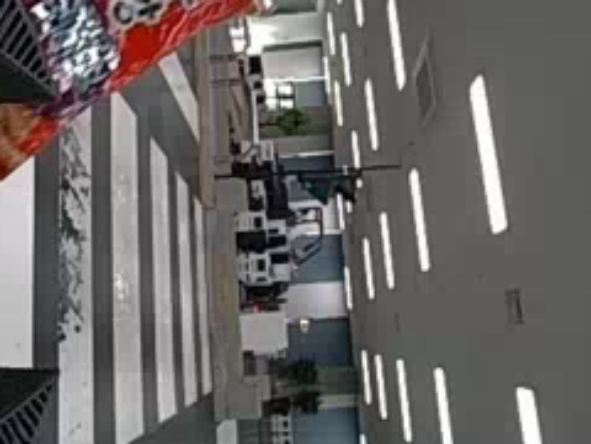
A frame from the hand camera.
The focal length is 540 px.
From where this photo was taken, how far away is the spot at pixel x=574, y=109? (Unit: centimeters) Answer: Roughly 313.2 centimeters from the viewpoint.
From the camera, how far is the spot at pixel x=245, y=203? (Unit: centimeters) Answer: I'd estimate 715.2 centimeters.
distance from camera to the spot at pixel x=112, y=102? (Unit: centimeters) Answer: 334.0 centimeters.
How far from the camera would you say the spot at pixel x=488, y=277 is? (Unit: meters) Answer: Close to 4.588 meters.
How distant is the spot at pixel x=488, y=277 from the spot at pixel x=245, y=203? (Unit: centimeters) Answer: The distance is about 350.4 centimeters.
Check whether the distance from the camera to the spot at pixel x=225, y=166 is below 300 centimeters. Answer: No
